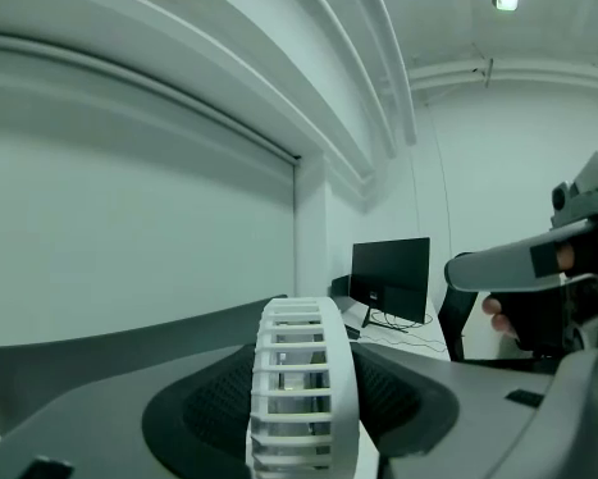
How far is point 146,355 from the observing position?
0.276m

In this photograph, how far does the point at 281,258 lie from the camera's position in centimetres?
107.5

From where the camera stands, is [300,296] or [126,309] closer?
[126,309]

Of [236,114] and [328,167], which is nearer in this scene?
[236,114]

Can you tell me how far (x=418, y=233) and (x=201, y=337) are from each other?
6.473ft

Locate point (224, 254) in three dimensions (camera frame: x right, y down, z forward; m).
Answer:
(-0.305, 0.059, 0.763)

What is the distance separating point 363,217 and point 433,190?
0.777 metres

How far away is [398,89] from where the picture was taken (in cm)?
83.5

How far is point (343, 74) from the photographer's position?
4.612 feet

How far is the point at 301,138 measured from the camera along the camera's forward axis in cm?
103.9

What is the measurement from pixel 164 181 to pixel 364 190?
6.152ft

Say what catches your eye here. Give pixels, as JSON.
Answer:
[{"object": "fan", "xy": [302, 405]}]

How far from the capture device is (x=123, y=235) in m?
0.454

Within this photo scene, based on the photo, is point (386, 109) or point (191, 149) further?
point (386, 109)

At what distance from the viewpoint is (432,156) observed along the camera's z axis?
5.635 feet

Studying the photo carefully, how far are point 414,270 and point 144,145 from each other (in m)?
1.138

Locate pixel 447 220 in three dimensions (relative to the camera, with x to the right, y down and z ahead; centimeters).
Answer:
(143.6, -19.6, 160.7)

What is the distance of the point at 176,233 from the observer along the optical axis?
0.598 m
